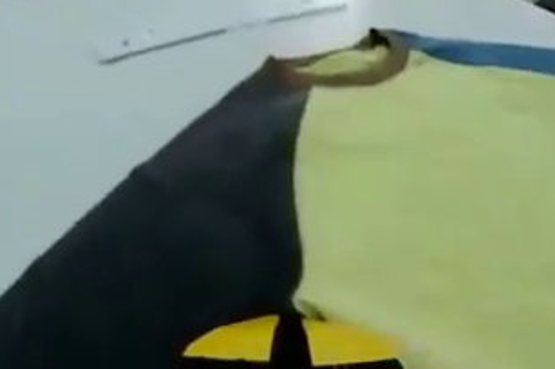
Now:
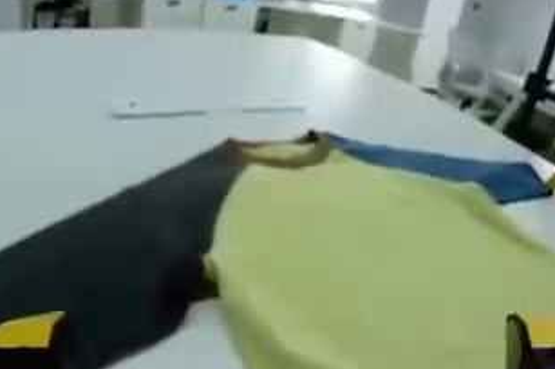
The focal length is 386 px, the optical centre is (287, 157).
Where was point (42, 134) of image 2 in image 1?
[11, 113]
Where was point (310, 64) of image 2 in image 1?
out of view
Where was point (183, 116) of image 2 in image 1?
[197, 40]
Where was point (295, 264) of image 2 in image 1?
[439, 248]
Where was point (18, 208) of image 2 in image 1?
out of view
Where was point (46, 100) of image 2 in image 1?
[15, 66]
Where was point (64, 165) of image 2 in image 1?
[41, 152]
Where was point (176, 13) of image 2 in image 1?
out of view
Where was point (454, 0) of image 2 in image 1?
out of view
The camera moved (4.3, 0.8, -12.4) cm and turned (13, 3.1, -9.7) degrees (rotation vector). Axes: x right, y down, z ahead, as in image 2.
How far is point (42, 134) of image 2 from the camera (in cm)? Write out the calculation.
Same point in image 1: (11, 113)
Lens distortion: too large to triangulate
Estimated depth ≈ 36.7 cm
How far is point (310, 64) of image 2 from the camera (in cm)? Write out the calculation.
Same point in image 1: out of view, so can't triangulate
Estimated depth ≈ 91.5 cm
